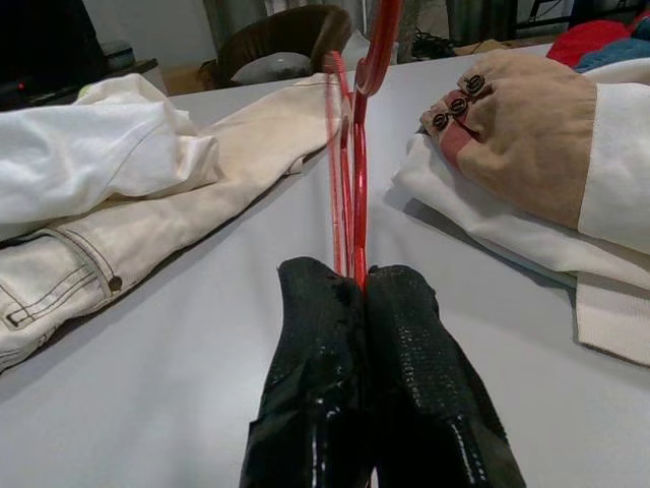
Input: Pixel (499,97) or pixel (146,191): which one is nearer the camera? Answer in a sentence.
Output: Between pixel (499,97) and pixel (146,191), the one more in the foreground is pixel (499,97).
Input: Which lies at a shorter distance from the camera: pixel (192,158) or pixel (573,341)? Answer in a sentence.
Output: Between pixel (192,158) and pixel (573,341), the one more in the foreground is pixel (573,341).
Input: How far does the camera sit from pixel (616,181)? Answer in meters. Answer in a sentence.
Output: Relative to the camera, pixel (616,181) sits at a depth of 0.183 m.
